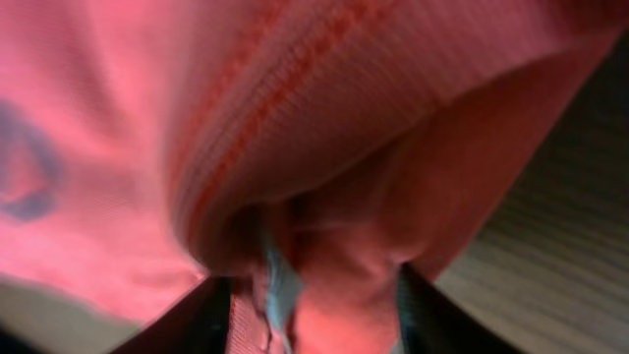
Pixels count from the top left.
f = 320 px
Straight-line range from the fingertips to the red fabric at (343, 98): 2.2 inches.
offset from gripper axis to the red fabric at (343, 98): Right: 0.3 inches; up: 2.2 inches.
